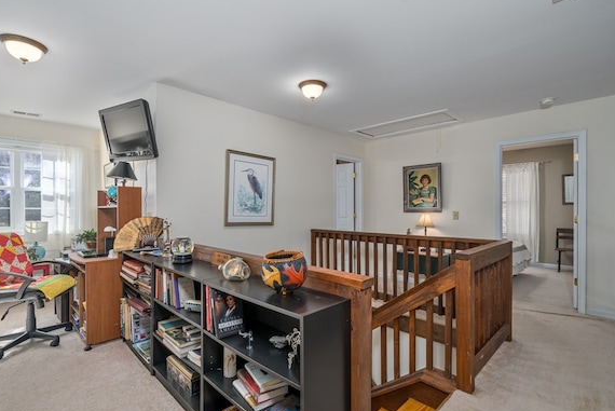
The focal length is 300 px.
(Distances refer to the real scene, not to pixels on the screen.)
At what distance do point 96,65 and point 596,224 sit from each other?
5569mm

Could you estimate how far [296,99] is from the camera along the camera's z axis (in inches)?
142

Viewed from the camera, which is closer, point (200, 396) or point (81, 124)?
point (200, 396)

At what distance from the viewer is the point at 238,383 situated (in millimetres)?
1635

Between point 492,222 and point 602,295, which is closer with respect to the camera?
point 602,295

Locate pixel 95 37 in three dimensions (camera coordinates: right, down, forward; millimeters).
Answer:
(-1612, -1276, 2237)

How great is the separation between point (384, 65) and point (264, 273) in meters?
2.22

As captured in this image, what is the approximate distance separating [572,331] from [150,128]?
4553mm

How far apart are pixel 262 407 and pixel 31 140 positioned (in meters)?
5.04

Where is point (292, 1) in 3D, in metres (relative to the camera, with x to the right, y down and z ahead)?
(-0.09, -1.27, 1.89)

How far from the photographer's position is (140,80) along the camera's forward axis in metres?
3.02

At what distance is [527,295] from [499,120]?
249 centimetres

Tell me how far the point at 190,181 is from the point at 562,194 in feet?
23.4

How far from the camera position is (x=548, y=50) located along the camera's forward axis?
8.36 ft

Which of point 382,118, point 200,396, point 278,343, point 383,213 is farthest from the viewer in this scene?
point 383,213

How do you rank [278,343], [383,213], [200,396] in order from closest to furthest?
1. [278,343]
2. [200,396]
3. [383,213]

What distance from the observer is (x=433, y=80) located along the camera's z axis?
10.2 feet

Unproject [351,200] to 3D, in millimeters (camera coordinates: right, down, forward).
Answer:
(746, -93, 5317)

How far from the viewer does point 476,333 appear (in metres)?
2.24

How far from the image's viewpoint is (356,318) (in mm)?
1384

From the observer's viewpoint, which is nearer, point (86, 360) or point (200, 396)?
point (200, 396)

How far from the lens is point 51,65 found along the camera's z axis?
8.70ft

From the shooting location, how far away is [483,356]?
7.51 ft
